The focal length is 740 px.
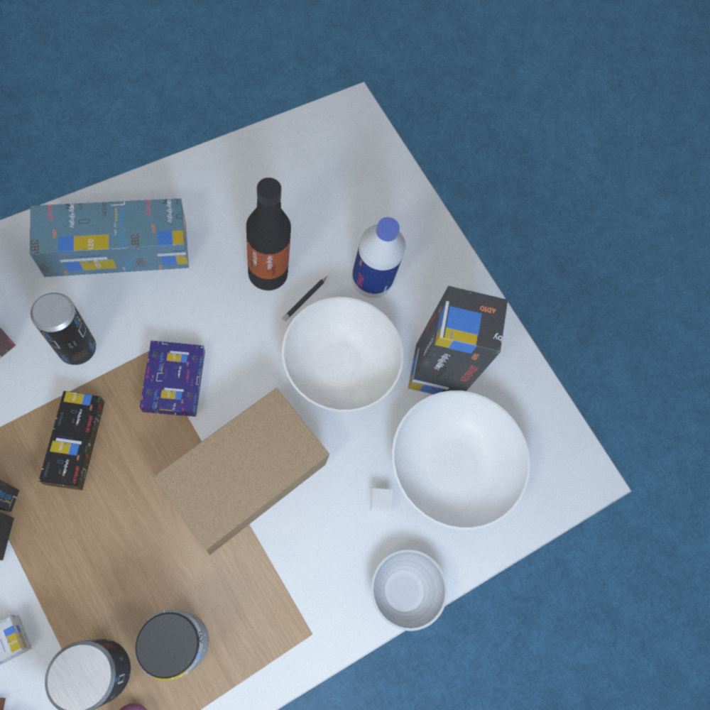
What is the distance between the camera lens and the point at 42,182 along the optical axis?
6.880 ft

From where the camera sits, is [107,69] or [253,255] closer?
[253,255]

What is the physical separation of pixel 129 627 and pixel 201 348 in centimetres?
37.1

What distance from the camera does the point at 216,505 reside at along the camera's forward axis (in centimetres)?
91.5

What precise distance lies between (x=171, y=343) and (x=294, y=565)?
1.132ft

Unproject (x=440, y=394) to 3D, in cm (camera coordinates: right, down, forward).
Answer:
(11.8, 5.4, 101.7)

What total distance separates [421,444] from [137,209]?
20.43 inches

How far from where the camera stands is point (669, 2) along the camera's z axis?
2625 mm

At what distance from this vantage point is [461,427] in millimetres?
1054

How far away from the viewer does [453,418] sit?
41.36 inches

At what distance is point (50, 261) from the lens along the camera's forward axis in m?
1.025

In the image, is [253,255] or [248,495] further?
[253,255]

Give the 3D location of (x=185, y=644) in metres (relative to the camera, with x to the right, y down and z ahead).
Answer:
(-0.185, 0.315, 0.804)

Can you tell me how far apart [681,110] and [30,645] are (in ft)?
8.044

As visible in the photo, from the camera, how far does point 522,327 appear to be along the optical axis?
1129mm

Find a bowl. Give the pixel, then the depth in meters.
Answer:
[342,354], 1.075 meters

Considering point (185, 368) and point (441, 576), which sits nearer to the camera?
point (441, 576)

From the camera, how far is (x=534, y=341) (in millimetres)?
2108
